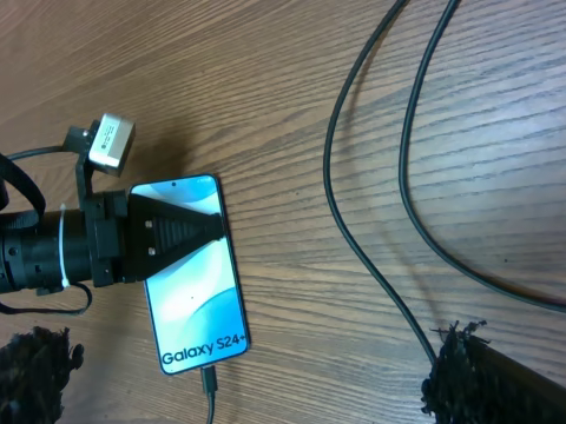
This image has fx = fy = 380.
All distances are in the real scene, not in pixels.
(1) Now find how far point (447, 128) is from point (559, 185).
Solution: 68 millimetres
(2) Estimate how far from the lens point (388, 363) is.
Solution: 274 millimetres
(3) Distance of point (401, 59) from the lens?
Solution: 259 millimetres
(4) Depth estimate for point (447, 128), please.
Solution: 249 millimetres
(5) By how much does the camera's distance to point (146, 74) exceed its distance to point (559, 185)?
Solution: 155 millimetres
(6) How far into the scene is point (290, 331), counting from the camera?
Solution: 312 millimetres
